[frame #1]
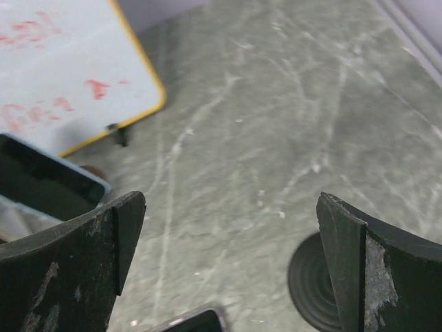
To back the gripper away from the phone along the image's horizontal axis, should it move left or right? Right.
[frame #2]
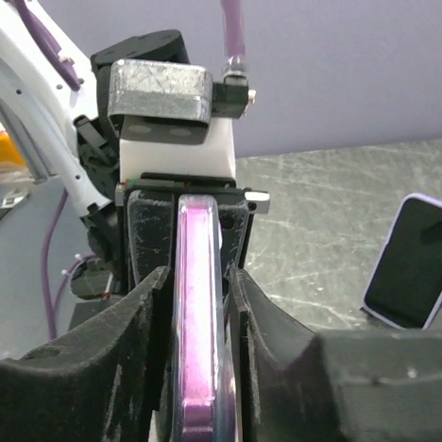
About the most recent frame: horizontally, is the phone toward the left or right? Right.
